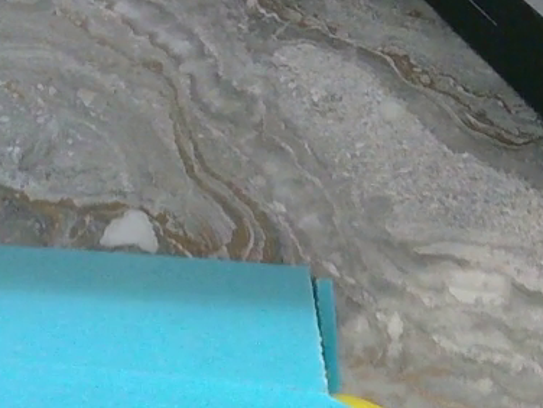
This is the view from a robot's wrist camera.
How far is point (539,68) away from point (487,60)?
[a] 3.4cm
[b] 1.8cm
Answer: a
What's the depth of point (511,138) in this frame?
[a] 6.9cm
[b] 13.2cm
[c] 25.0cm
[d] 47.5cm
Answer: c
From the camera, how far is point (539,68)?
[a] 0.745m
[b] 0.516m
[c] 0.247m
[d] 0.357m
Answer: c
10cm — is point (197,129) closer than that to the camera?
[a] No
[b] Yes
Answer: a
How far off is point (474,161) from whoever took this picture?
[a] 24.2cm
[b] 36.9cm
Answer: a
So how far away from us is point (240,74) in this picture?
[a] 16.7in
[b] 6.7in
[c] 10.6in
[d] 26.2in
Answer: c
